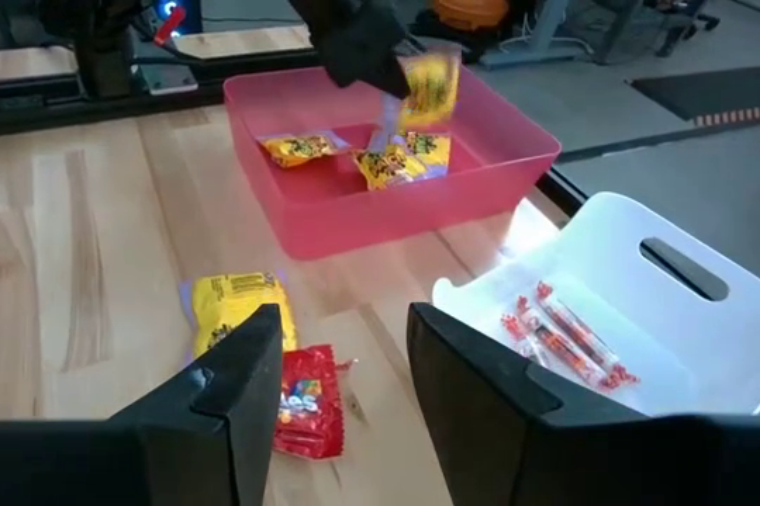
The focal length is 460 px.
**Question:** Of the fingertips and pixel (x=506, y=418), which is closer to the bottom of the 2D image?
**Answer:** Pixel (x=506, y=418).

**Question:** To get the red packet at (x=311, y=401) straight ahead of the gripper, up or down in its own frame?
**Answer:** Down.

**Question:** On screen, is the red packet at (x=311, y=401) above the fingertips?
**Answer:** No.

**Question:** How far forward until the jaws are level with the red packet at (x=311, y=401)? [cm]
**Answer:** About 12.2 centimetres.

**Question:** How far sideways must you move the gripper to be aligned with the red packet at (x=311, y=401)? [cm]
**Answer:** 1.1 centimetres to the left.

